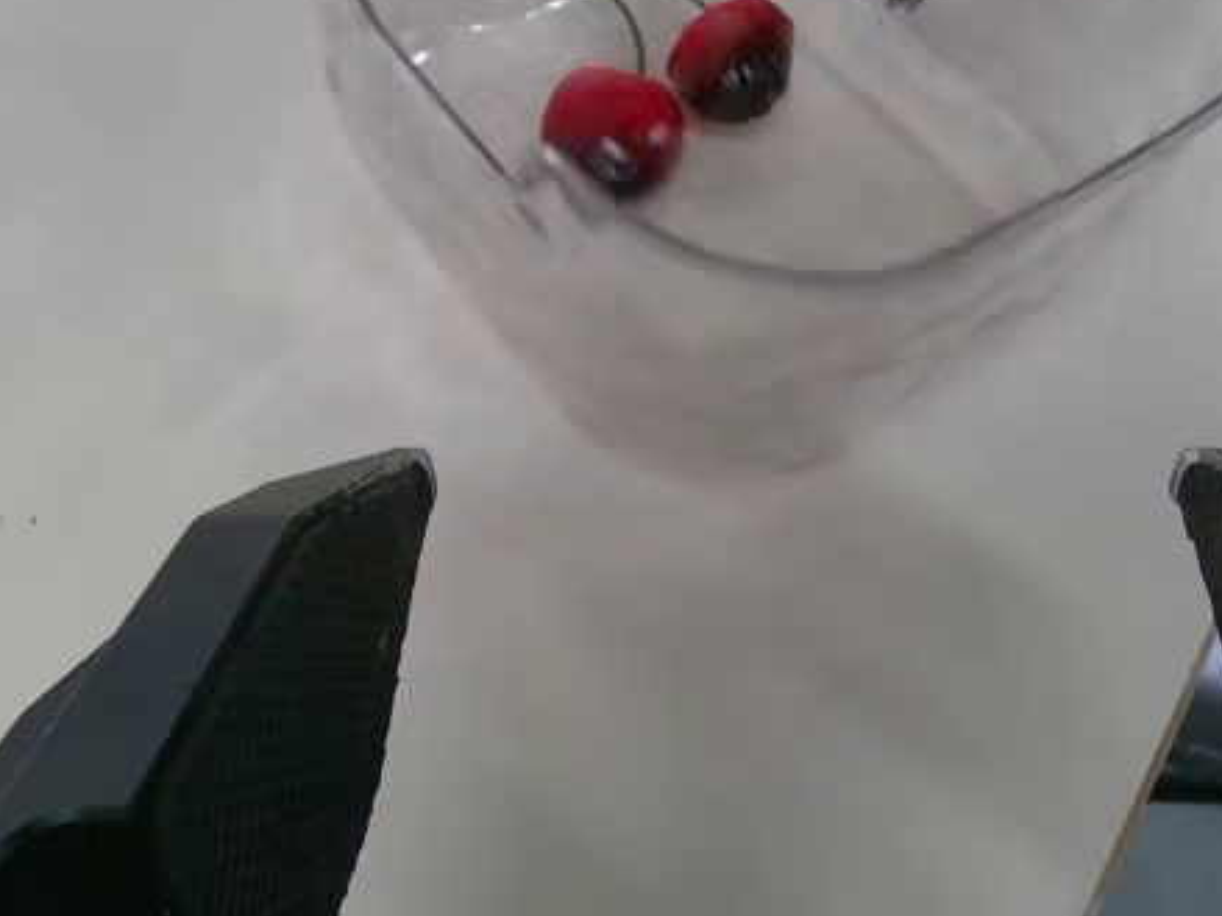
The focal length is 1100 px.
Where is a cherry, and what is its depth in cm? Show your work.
Position in the image: (613, 123)
Edge pixels: (562, 79), (673, 168)
Span in pixels = √((673 - 562)² + (168 - 79)²) = 142 px
Real span ≈ 3.0 cm
Distance = focal length · real span / span in pixels = 1100 · 3.0 / 142 = 23.2 cm
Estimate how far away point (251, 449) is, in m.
0.19
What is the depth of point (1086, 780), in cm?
18.9
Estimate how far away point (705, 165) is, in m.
0.25
